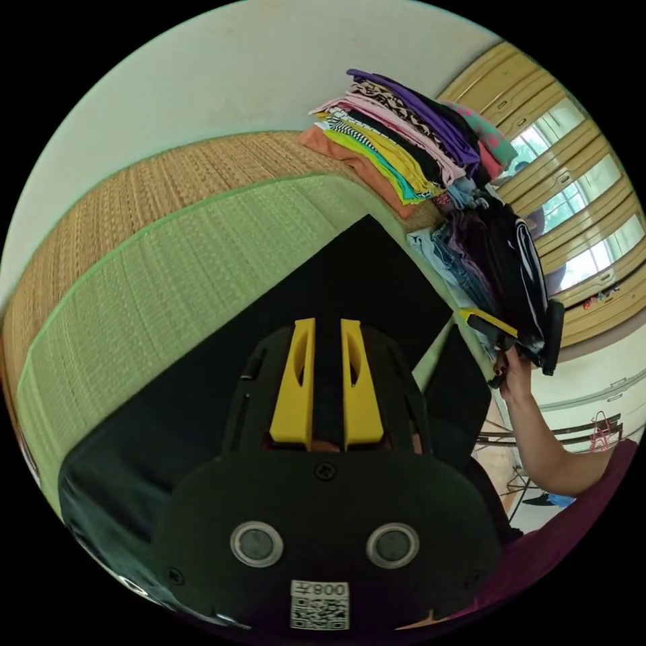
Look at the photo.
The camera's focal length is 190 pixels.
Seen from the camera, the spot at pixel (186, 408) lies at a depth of 234 millimetres.
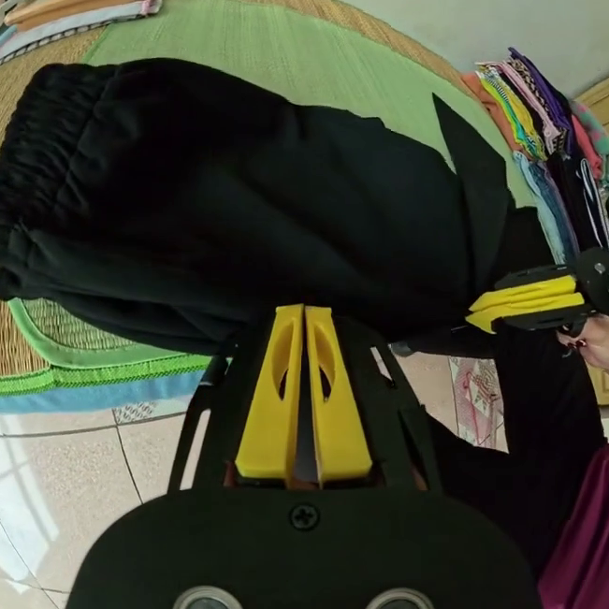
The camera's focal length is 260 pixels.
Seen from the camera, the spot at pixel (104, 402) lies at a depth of 224 millimetres.
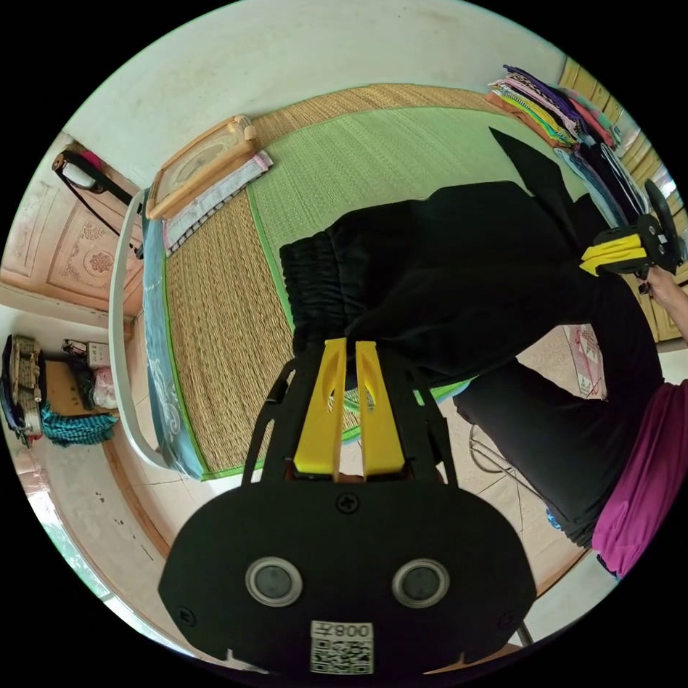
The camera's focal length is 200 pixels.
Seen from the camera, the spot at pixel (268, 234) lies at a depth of 449 millimetres.
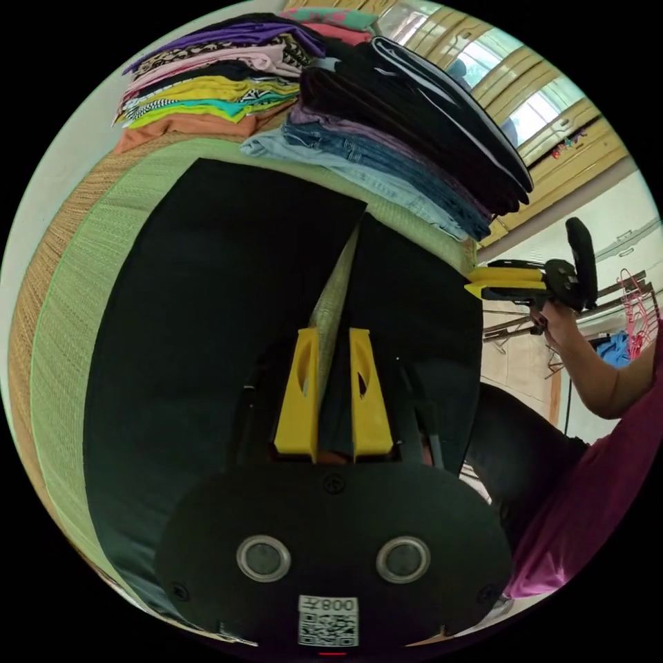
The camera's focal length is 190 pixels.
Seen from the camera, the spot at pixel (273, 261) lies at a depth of 268 millimetres.
